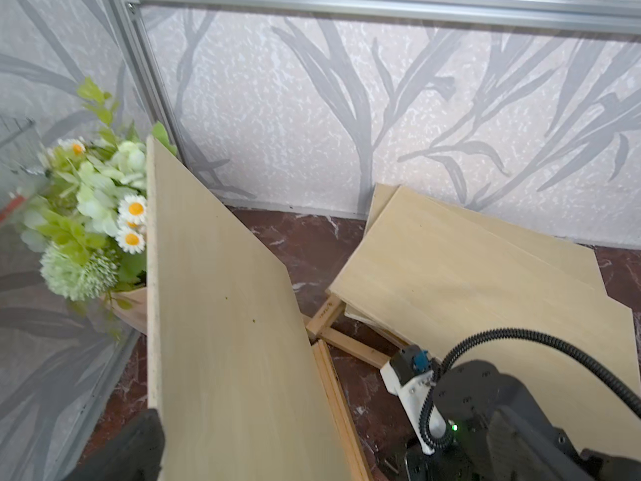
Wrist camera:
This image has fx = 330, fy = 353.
forward distance from the gripper tips along the gripper's axis to the flower box located at x=92, y=229	21 centimetres
the flower box located at x=92, y=229 lateral offset relative to the gripper	21 centimetres left
